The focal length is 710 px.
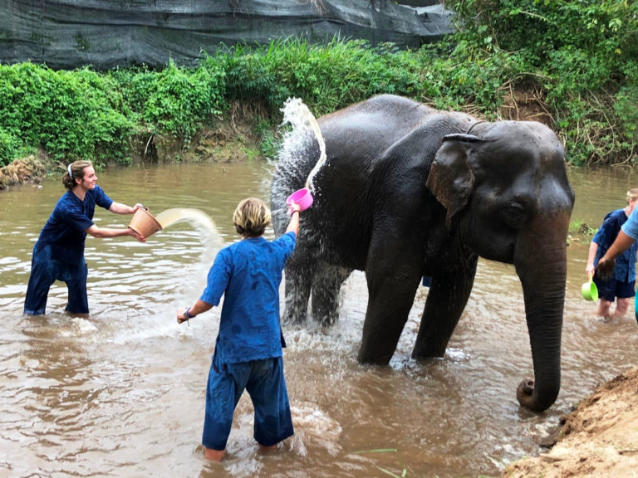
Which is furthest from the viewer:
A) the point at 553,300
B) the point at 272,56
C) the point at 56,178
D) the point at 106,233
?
the point at 272,56

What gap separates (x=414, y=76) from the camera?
19345 millimetres

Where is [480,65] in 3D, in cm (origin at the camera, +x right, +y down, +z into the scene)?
(432, -465, 1891)

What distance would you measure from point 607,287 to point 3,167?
1037 centimetres

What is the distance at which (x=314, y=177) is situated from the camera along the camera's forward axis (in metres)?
5.77

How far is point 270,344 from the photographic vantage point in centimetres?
374

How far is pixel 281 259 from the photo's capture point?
3.76 meters

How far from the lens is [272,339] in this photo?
12.3ft

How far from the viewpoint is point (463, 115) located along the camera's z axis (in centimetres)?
522

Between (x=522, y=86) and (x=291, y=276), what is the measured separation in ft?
47.8

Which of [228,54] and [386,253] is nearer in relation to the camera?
[386,253]

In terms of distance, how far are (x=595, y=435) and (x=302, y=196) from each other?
2.05 metres

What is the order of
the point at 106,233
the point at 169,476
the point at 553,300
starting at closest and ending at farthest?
the point at 169,476 < the point at 553,300 < the point at 106,233

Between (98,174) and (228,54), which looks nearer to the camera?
(98,174)

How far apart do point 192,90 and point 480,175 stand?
13.8 m

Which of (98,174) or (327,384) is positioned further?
(98,174)

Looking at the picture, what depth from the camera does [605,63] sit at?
1790 cm

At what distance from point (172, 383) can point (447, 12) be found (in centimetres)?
2092

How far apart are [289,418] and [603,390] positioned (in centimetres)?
216

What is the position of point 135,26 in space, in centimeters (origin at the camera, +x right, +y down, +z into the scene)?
(-450, -521, 1726)

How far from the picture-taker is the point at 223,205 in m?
11.8

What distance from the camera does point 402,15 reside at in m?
22.2

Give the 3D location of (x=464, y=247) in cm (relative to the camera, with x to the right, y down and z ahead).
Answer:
(100, 6, 486)
